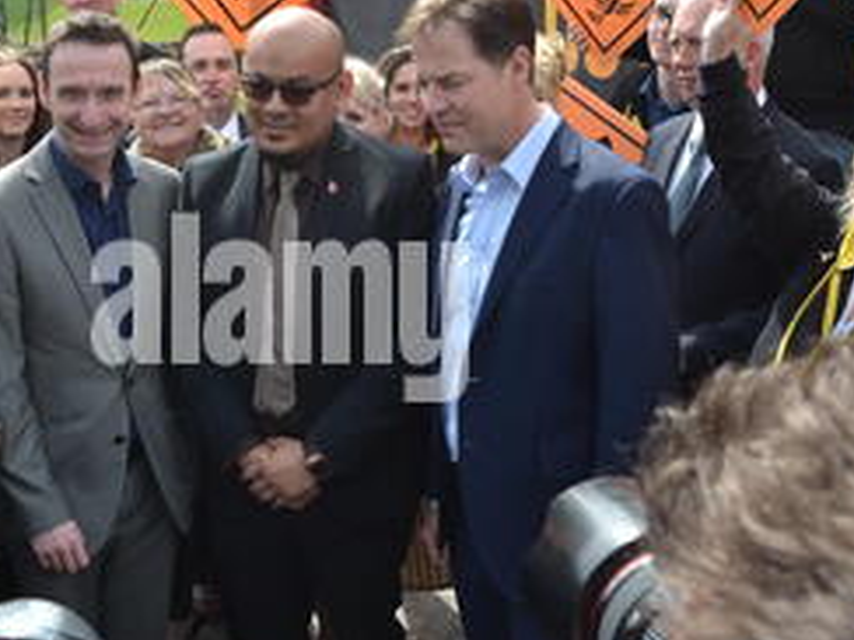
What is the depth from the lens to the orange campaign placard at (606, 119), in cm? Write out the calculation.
Edges: (558, 91), (643, 154)
Actual size parallel to the image plane ≈ 35.3 cm
Size in pixels = √((643 - 558)² + (154 - 91)²) = 106 px
Focal length ≈ 1480 px
Distance = focal length × actual size / size in pixels = 1480 × 35.3 / 106 = 492.9 cm
